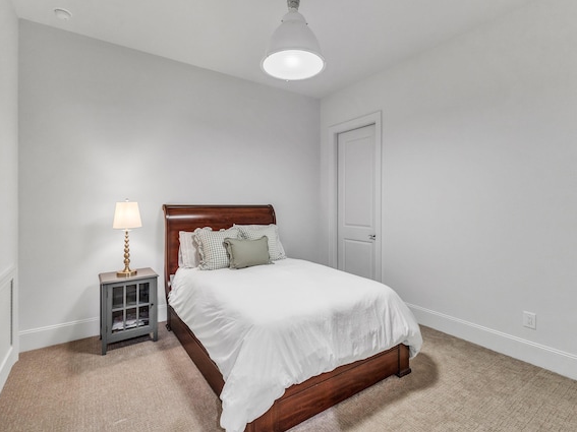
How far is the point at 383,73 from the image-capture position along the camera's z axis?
353cm

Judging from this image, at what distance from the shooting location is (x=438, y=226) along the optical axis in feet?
10.0

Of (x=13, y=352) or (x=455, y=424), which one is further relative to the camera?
(x=13, y=352)

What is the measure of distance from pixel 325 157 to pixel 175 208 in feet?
7.44

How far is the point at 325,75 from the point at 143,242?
284 cm

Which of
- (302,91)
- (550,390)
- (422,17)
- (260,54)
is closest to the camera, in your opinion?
(550,390)

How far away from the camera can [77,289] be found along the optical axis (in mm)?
2785

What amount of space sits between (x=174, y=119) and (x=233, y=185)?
0.99 m

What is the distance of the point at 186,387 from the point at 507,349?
102 inches

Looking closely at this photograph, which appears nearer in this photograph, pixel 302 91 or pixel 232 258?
pixel 232 258

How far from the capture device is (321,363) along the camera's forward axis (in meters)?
1.72

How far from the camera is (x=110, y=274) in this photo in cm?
273

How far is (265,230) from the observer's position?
335cm

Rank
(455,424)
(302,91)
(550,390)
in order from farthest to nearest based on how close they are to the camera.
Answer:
(302,91) → (550,390) → (455,424)

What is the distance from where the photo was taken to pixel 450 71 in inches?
115

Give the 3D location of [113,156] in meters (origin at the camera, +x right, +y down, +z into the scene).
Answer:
(-1.73, -0.59, 2.93)

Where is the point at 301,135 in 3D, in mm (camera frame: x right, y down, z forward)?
(186, -1153, 4309)

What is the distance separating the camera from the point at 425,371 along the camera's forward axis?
2.27 metres

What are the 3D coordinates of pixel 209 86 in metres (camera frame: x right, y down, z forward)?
(-0.93, -1.51, 3.50)

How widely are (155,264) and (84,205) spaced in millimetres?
874

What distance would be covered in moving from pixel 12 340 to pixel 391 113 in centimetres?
413

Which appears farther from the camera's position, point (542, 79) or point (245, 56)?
point (245, 56)

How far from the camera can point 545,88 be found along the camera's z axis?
233cm
